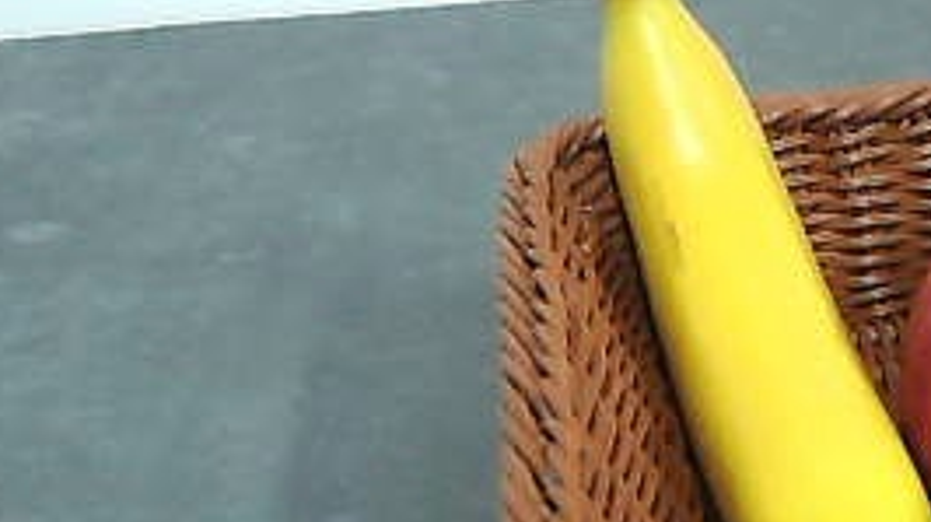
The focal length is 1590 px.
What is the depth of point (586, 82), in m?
0.618
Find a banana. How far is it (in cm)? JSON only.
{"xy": [799, 446], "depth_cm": 29.3}
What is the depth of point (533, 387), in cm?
29.5
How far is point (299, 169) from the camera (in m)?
0.557
